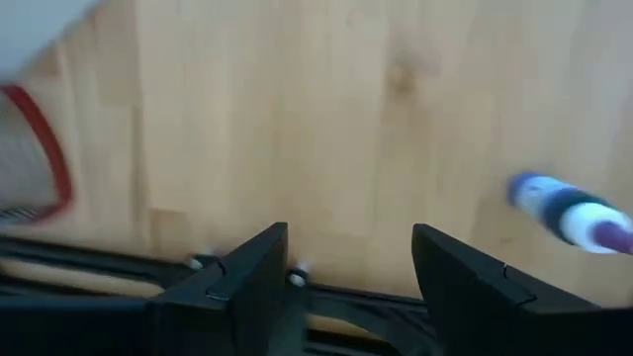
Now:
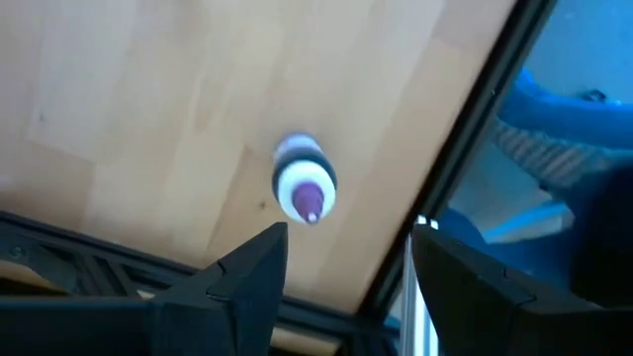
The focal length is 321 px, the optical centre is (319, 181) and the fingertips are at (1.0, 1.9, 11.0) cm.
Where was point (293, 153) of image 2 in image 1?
[560, 197]
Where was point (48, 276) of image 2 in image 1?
[367, 327]
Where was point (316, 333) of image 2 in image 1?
out of view
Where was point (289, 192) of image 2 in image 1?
[584, 232]
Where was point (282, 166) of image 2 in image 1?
[558, 210]
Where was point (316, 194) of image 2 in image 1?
[617, 228]
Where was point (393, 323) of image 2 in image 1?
out of view
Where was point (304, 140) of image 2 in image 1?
[543, 180]
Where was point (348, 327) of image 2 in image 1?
out of view
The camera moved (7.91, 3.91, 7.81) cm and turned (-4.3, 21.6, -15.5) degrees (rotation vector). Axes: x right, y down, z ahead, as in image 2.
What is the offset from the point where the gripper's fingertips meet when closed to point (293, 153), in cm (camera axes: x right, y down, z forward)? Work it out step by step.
In image 1: (560, 197)
Lens distortion: small
Corrected for the turn = (560, 197) rotated by (4.3, -21.6, 15.5) degrees = (400, 210)
Parallax in x = 400 - 293 = 107 px
Pixels from centre = 400 - 319 = 81 px
Depth = (focal length × move right - pixels from centre × move ahead) / parallax = (321 × 7.91 - 81 × 7.81) / 107 = (2539.11 - 632.61) / 107 = 1906.5 / 107 = 17.8 cm
Right of the camera = (x - centre x) × depth / focal length = (293 - 319) × 17.8 / 321 = -1.4 cm
Down from the camera = (y - centre y) × depth / focal length = (153 - 181) × 17.8 / 321 = -1.6 cm
Offset = (right, down, depth) - fingertips = (-1.4, -1.6, 17.8) - (1.0, 1.9, 11.0) = (-2.4, -3.5, 6.8) cm
Between the fingers? no
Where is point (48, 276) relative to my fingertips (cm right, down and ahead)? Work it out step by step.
In image 1: (367, 327)
Lens distortion: small
Corrected for the turn = (367, 327) rotated by (4.3, -21.6, 15.5) degrees = (208, 295)
Parallax in x = 208 - 48 = 160 px
Pixels from centre = 208 - 319 = -111 px
Depth = (focal length × move right - pixels from centre × move ahead) / parallax = (321 × 7.91 - (-111) × 7.81) / 160 = (2539.11 - (-866.91)) / 160 = 3406.02 / 160 = 21.3 cm
Right of the camera ≈ -18.2 cm
Down from the camera ≈ 6.4 cm
Offset = (right, down, depth) - fingertips = (-18.2, 6.4, 21.3) - (1.0, 1.9, 11.0) = (-19.2, 4.5, 10.3) cm
Between the fingers? no
